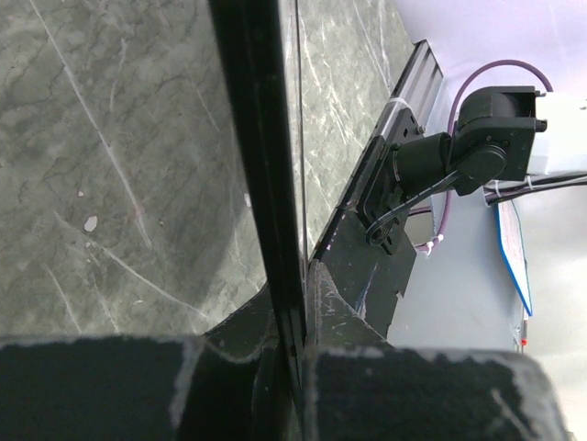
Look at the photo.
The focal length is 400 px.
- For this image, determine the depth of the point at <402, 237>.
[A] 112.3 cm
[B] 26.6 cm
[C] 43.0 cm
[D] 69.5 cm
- [C]
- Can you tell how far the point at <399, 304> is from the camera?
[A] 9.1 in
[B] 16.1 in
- [B]
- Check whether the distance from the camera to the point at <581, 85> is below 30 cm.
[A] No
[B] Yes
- [A]
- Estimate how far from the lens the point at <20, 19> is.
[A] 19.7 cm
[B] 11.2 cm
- [A]
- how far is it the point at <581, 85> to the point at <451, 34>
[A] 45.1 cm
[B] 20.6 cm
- [B]
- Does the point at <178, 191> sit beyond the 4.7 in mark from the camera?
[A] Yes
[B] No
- [A]
